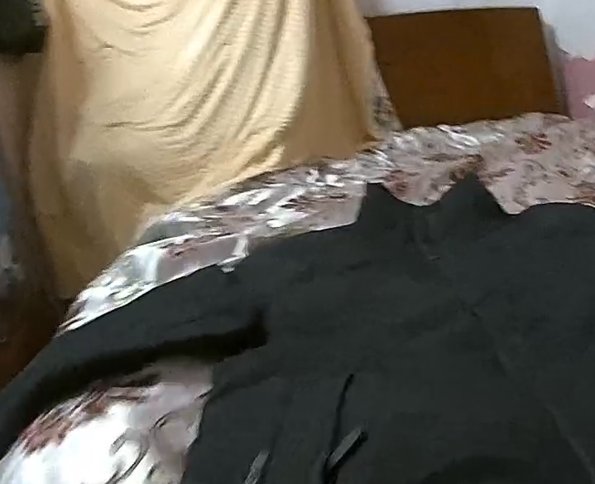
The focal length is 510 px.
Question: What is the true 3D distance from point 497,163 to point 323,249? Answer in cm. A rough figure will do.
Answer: 64 cm.

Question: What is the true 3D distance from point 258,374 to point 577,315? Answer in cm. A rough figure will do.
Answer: 29 cm.

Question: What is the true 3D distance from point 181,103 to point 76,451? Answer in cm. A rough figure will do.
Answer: 133 cm.

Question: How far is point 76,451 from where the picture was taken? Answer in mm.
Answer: 335 mm.

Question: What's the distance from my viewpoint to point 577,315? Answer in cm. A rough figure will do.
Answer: 41 cm.

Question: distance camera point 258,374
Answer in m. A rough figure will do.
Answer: 0.42 m.

